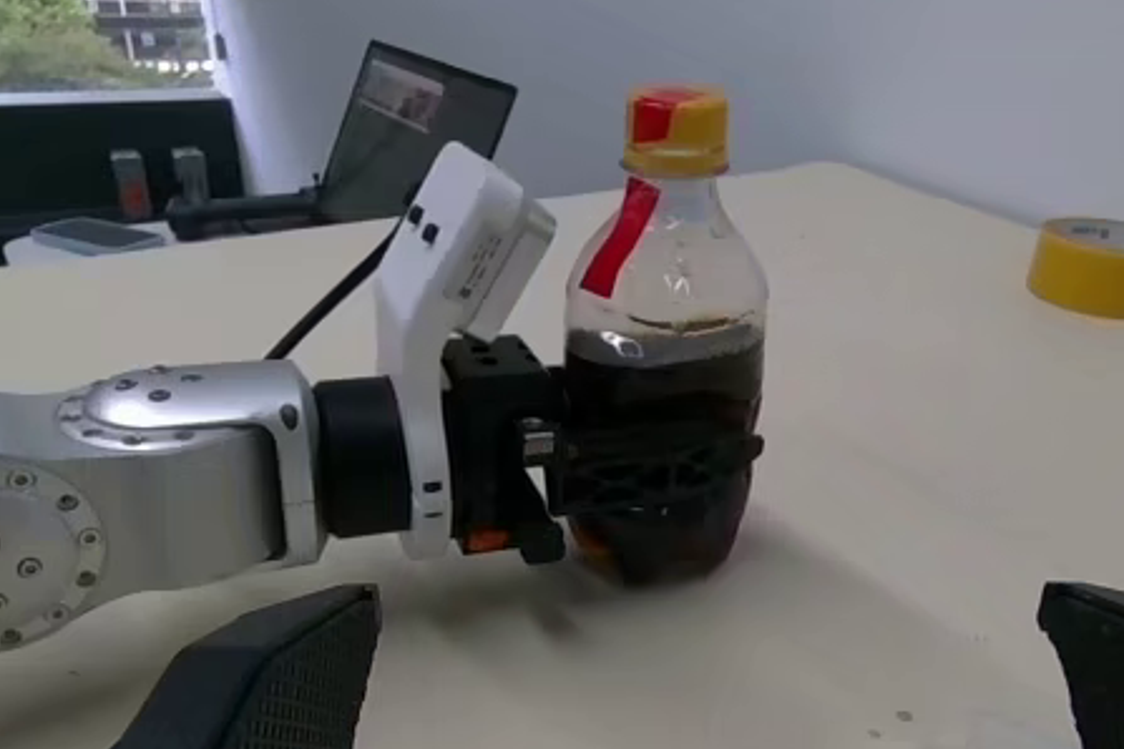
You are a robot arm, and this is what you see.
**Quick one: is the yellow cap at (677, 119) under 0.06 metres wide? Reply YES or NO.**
YES

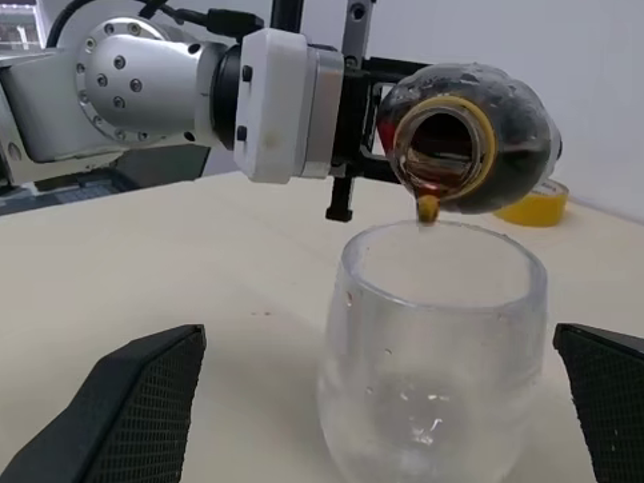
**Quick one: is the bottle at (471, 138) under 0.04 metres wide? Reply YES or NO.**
NO

